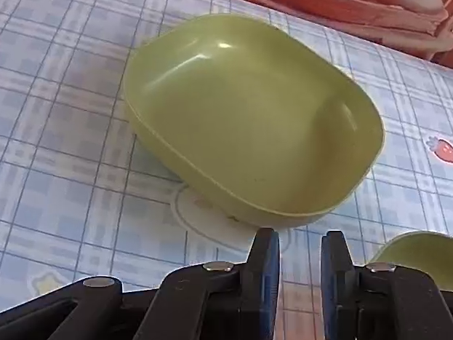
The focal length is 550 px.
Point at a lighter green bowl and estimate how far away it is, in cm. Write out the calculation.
Location: (267, 130)
Endpoints: (146, 44), (352, 190)
Apparent size = √((352 - 146)² + (190 - 44)²) = 252 px
Physical size ≈ 14.8 cm
Depth = focal length · physical size / apparent size = 550 · 14.8 / 252 = 32.3 cm
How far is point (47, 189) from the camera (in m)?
0.254
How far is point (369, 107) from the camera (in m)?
0.356
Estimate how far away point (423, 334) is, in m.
0.076
